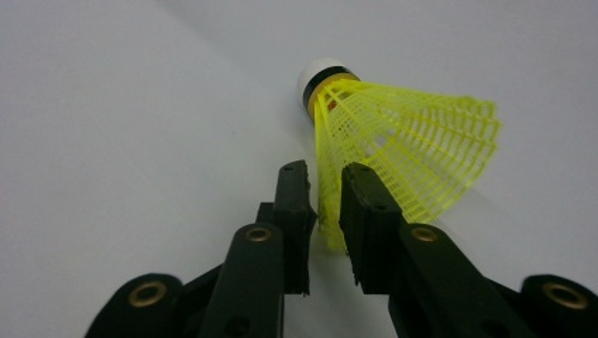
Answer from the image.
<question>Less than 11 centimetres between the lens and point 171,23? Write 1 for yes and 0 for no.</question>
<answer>0</answer>
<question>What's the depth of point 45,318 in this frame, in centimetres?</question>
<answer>9.7</answer>
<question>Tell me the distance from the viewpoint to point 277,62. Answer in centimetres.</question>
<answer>16.4</answer>
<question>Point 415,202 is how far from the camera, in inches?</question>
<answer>4.6</answer>
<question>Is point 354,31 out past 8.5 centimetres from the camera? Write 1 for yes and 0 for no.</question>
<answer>1</answer>
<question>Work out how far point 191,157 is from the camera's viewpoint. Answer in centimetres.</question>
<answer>13.1</answer>
